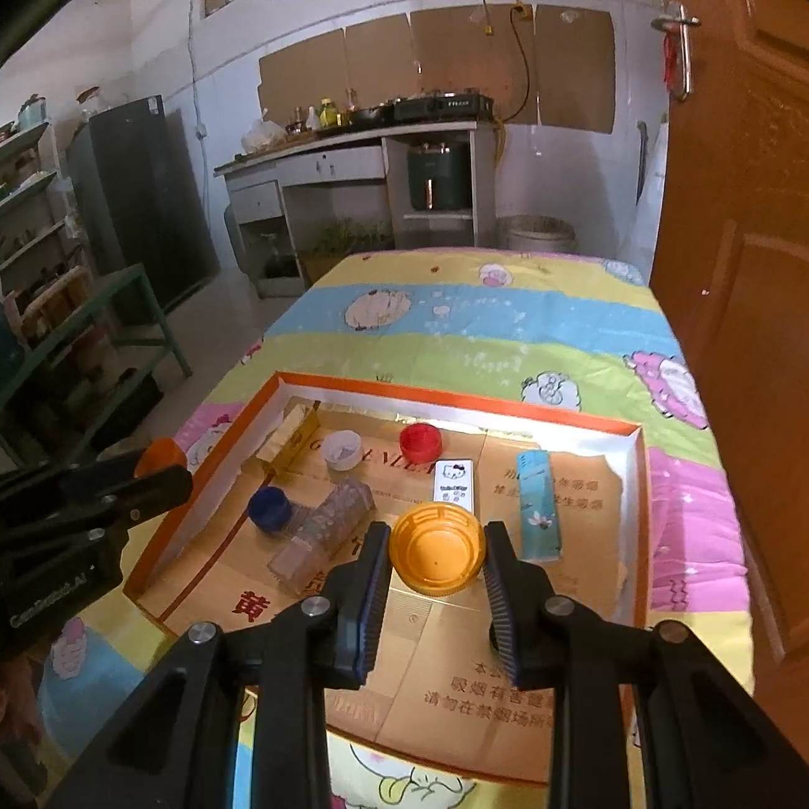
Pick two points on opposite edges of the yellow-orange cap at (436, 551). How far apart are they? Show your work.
Actual size ≈ 3.0 cm
Edge pixels: (436, 501), (436, 597)
Apparent size = 597 - 501 = 96 px
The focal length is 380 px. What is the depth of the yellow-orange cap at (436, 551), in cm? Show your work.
Distance = focal length × actual size / apparent size = 380 × 3.0 / 96 = 11.9 cm
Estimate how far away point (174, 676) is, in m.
0.047
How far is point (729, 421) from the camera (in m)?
0.444
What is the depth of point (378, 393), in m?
0.295
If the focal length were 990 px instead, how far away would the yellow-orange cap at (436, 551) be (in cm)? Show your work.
Distance = focal length × actual size / apparent size = 990 × 3.0 / 96 = 30.9 cm
